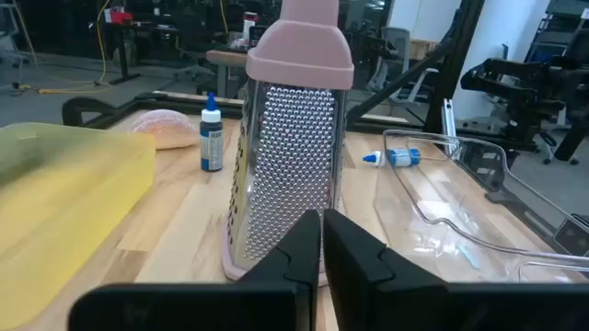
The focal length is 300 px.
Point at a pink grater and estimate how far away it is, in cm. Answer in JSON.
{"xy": [299, 67], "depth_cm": 20.3}
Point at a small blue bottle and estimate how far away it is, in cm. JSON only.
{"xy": [212, 124], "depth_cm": 44.8}
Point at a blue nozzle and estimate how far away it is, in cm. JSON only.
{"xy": [212, 104], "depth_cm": 44.5}
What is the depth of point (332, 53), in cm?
20.3
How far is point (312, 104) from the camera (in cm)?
21.6
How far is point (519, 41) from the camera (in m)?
3.554
